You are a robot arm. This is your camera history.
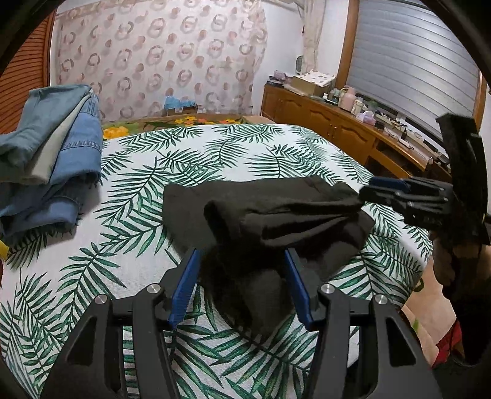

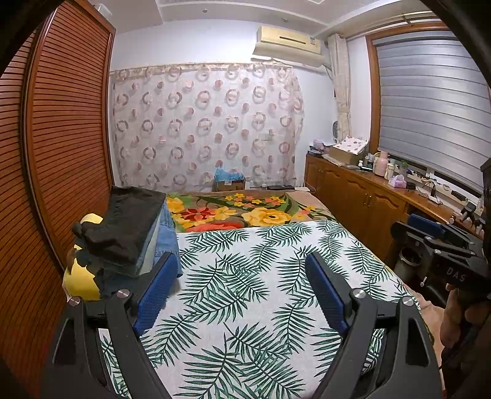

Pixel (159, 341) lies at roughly 227 mm from the camera.
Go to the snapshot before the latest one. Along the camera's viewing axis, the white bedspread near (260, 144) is 355 mm out.
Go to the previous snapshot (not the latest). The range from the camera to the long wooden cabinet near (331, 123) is 1315 mm.
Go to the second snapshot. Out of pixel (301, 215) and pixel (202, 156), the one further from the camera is pixel (202, 156).
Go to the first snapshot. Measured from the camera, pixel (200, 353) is 98 mm away.
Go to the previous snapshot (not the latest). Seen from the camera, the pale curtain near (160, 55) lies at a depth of 1290 mm.
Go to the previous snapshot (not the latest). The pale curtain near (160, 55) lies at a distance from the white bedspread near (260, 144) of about 1844 mm.
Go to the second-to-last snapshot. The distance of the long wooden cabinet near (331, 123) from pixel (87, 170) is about 1605 mm.
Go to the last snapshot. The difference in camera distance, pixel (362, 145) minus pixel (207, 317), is 1325 mm.
